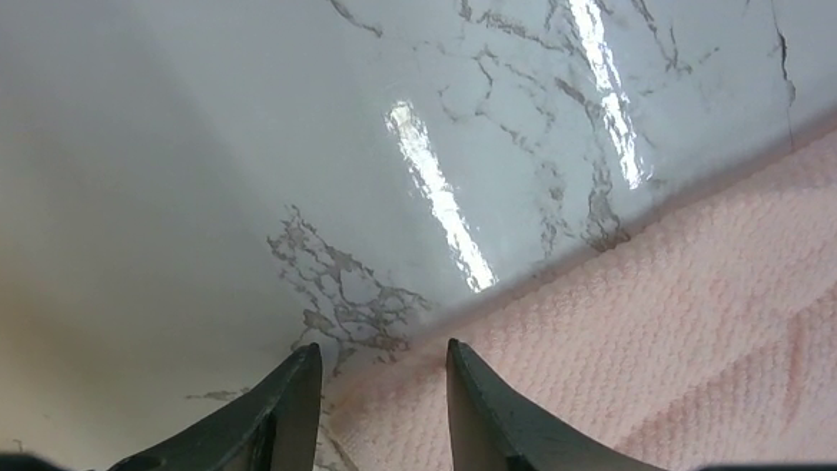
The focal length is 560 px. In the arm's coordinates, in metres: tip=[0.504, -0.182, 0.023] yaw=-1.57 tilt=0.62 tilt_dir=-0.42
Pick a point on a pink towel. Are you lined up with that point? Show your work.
Pink towel: pixel (683, 348)
Spot straight below the gripper: (373, 340)
Error right in the picture ≈ 0.107 m
Error up in the picture ≈ -0.016 m
Picture right, in the arm's axes = (cos(yaw), sin(yaw)) = (cos(-1.57), sin(-1.57)) = (0.001, -1.000)
Picture up, in the arm's axes = (-sin(yaw), cos(yaw)) = (1.000, 0.001)
Move = error right × picture right + error up × picture up = 0.107 × (0.001, -1.000) + (-0.016) × (1.000, 0.001) = (-0.016, -0.107) m
Goal = tip + move = (0.504, -0.182) + (-0.016, -0.107) = (0.488, -0.289) m
Distance to move = √((-0.016)² + (-0.107)²) = 0.108 m
Lined up (within 0.02 m)? 0.108 ≥ 0.02, so no
